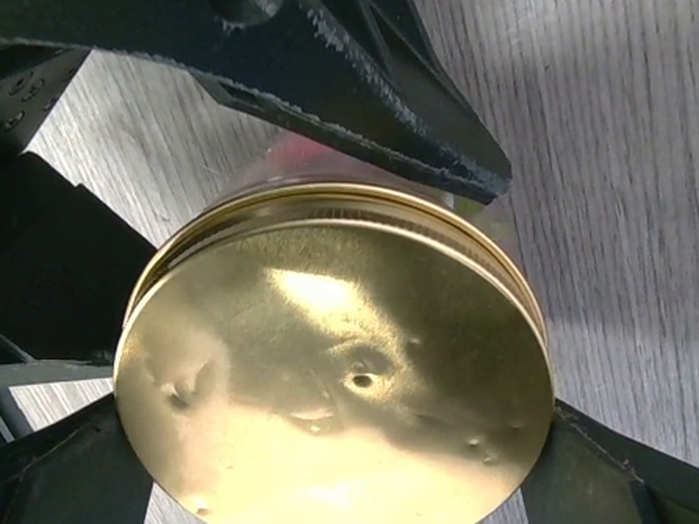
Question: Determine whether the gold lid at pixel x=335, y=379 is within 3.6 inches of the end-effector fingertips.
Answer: yes

